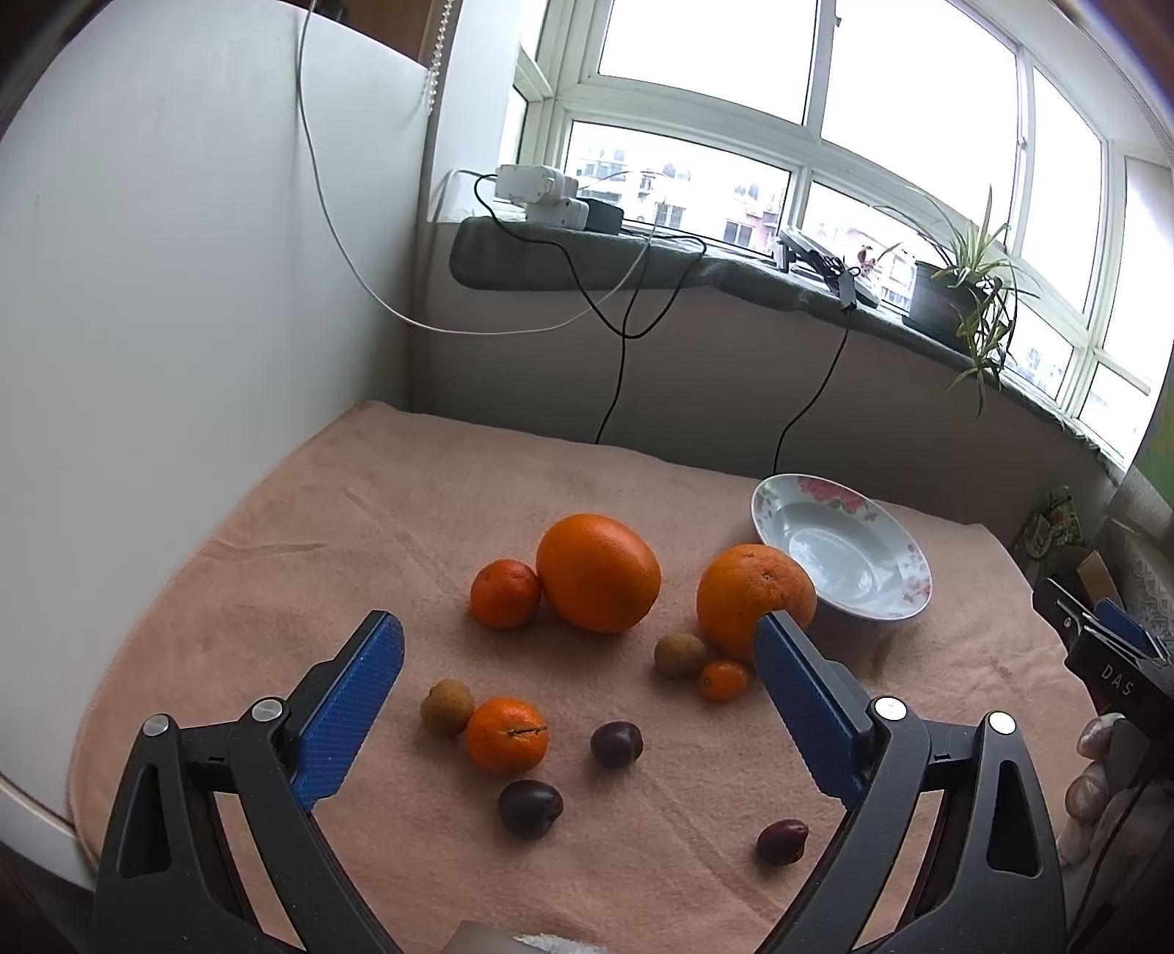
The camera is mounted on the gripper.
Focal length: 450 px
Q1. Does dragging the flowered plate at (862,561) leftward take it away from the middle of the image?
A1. No.

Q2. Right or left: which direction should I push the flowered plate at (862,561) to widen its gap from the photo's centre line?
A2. Right.

